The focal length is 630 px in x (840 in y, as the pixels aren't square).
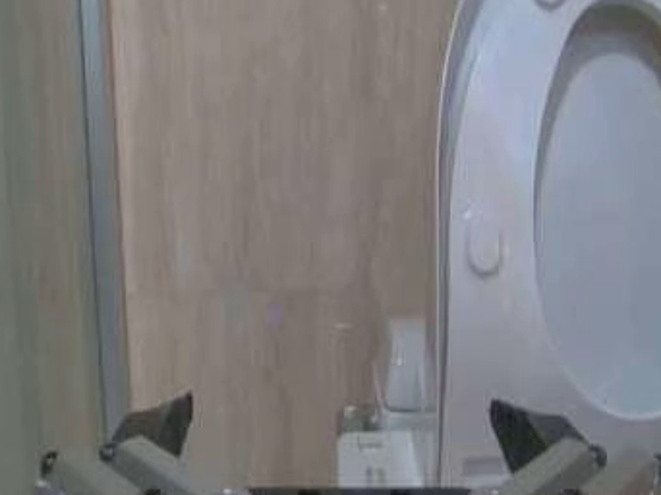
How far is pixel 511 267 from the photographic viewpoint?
57.6 centimetres

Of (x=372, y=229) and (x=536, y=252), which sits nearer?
(x=536, y=252)

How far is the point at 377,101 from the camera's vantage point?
896 millimetres

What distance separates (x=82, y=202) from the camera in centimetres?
86.4

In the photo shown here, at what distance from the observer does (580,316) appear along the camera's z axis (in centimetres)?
64.4

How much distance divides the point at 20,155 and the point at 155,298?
26.0 cm

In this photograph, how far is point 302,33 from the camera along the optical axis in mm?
882

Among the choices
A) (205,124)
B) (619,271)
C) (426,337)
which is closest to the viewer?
(619,271)

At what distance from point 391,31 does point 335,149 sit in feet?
0.486

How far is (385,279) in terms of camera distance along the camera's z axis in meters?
0.934

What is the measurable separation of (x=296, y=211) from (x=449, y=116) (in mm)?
359

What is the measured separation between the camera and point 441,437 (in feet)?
1.960

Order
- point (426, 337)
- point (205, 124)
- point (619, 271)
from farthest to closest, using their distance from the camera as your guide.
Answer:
point (205, 124) → point (426, 337) → point (619, 271)

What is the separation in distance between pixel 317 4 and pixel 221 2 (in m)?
0.137

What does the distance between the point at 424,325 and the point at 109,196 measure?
458 millimetres

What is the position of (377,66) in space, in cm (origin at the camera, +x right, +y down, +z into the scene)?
(6.7, -19.2, 88.9)

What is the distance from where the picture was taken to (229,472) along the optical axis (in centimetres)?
95.8

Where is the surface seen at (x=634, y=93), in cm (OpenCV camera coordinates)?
(30.9, -11.7, 63.5)

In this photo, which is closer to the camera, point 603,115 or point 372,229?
point 603,115

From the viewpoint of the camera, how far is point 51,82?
0.807 m

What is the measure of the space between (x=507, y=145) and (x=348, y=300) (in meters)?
0.398

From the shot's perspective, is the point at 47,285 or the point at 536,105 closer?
the point at 536,105

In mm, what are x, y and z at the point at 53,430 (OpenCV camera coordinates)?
(-363, 179, 818)
